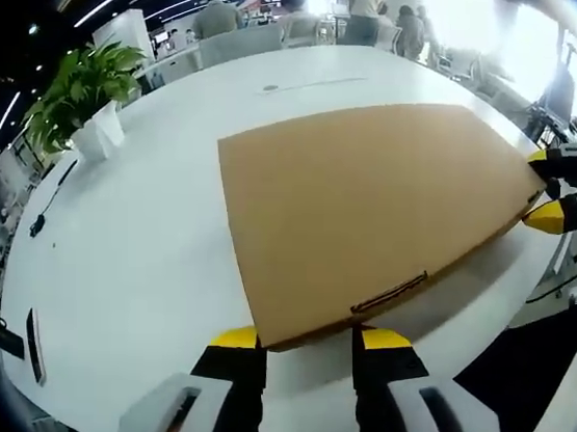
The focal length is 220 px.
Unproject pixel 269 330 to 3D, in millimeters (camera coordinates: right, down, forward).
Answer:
(-9, 49, 85)

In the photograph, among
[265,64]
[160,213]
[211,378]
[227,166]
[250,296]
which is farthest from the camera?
[265,64]

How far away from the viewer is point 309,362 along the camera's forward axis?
14.5 cm

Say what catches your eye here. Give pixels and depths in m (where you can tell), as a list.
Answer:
- flat brown cardboard shoe box [367, 213]: 0.114 m
- dark phone [34, 345]
- cable [37, 225]
- potted plant [81, 93]
- white table [138, 260]: 0.223 m

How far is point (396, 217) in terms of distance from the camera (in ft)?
0.363

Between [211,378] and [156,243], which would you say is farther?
[156,243]

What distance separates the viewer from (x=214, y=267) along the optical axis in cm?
20.7

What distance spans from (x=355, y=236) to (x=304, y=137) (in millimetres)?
87

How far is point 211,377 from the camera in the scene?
0.058m

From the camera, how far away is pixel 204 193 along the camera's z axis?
0.271 meters

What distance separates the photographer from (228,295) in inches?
7.38

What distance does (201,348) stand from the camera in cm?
15.9

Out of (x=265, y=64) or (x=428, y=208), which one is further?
(x=265, y=64)

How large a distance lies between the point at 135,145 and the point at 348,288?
0.554 meters

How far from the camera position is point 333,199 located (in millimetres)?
121

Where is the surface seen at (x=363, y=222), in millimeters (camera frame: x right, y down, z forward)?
(39, 3, 111)

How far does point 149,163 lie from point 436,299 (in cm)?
47.8

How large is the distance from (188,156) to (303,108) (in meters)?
0.223
